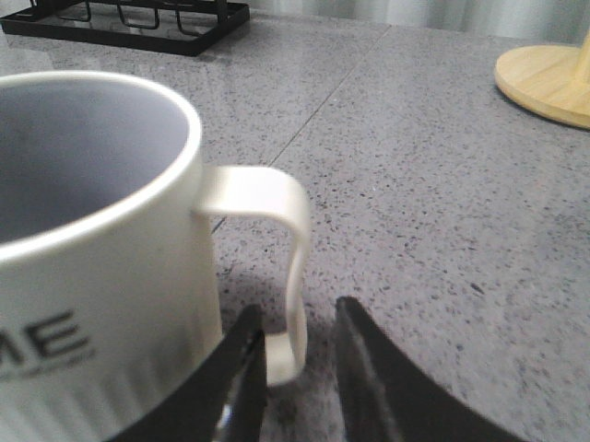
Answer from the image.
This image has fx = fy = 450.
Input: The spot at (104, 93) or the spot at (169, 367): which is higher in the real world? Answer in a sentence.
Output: Of the spot at (104, 93) and the spot at (169, 367), the spot at (104, 93) is higher.
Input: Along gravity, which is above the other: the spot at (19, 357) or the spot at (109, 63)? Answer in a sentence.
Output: The one that's higher is the spot at (19, 357).
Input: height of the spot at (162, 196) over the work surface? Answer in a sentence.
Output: The spot at (162, 196) is 0.095 metres above the work surface.
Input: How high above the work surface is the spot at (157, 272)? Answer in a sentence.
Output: The spot at (157, 272) is 0.078 metres above the work surface.
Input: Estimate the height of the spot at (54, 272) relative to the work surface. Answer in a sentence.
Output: Relative to the work surface, the height of the spot at (54, 272) is 0.090 metres.
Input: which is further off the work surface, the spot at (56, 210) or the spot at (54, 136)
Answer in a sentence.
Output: The one that's higher is the spot at (54, 136).
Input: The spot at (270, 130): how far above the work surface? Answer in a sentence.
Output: Measured up from the work surface, the spot at (270, 130) is at 0.000 metres.
